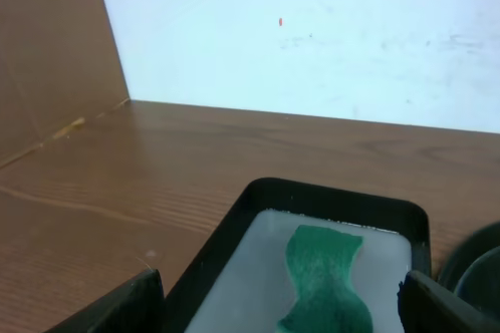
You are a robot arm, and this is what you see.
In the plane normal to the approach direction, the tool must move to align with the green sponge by 0.031 meters right and 0.127 meters down.
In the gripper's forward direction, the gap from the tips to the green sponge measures 0.088 meters.
